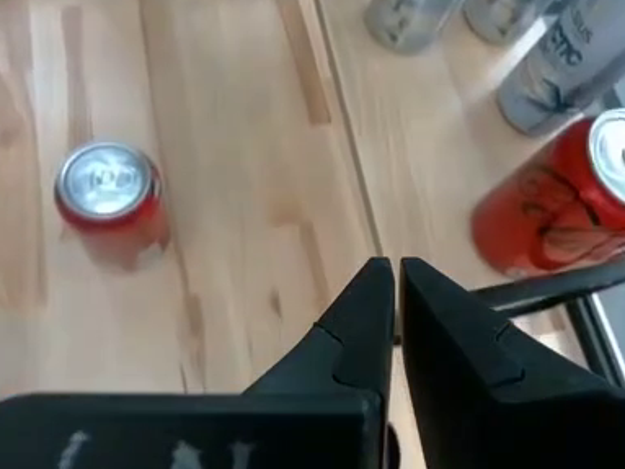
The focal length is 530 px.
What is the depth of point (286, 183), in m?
0.494
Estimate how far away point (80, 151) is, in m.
0.331
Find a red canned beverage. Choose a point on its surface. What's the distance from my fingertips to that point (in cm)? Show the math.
Where the fingertips would meet: pixel (405, 283), depth ≈ 10.9 cm
Red canned beverage: pixel (591, 192), depth ≈ 24.7 cm
Forward = object depth - fingertip depth = 24.7 - 10.9 = 13.8 cm
Right of the fingertips ≈ 10.1 cm
Down from the fingertips ≈ -1.9 cm
Straight-line distance = √(forward² + right² + down²) = √(13.8² + 10.1² + (-1.9)²) = 17.2 cm
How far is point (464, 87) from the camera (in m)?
0.402
